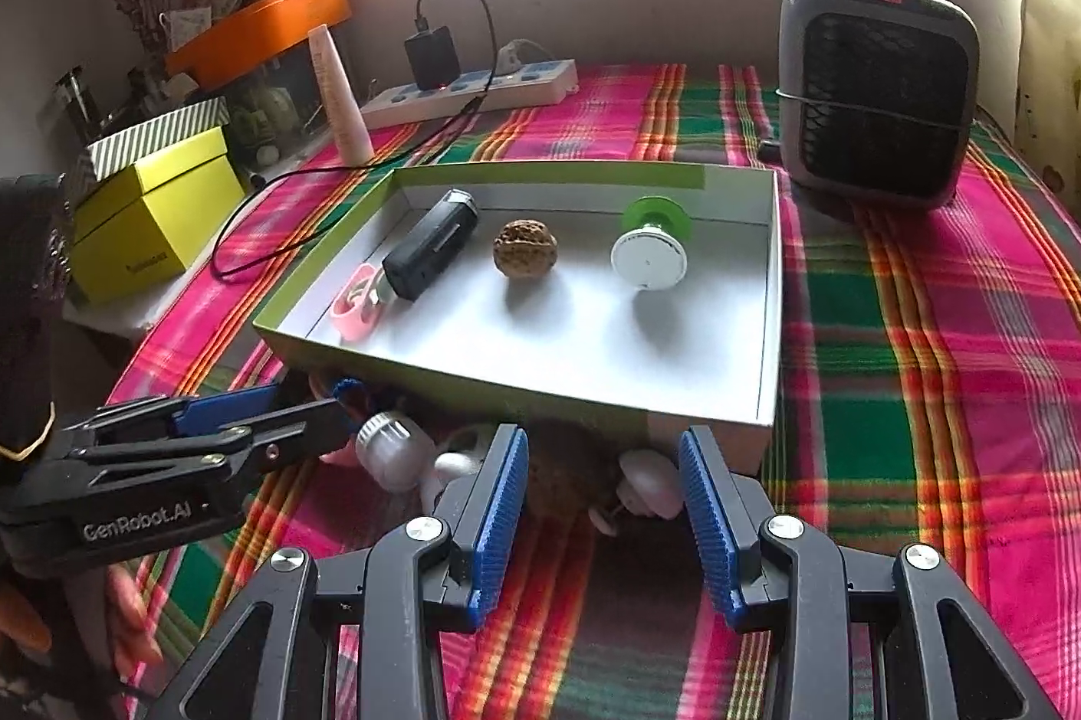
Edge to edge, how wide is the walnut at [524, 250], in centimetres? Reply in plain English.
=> The breadth of the walnut at [524, 250] is about 3.1 centimetres.
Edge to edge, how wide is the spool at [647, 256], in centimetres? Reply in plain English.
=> The breadth of the spool at [647, 256] is about 2.8 centimetres.
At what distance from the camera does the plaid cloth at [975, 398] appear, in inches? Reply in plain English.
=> From the lens, the plaid cloth at [975, 398] is about 5.9 inches away.
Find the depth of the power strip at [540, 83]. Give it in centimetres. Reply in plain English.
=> Seen from the camera, the power strip at [540, 83] lies at a depth of 40.0 centimetres.
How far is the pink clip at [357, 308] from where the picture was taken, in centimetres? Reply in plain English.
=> The pink clip at [357, 308] is at a depth of 21.4 centimetres.
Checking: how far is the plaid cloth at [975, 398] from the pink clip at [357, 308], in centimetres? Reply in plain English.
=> The segment joining the plaid cloth at [975, 398] and the pink clip at [357, 308] has a length of 29.0 centimetres.
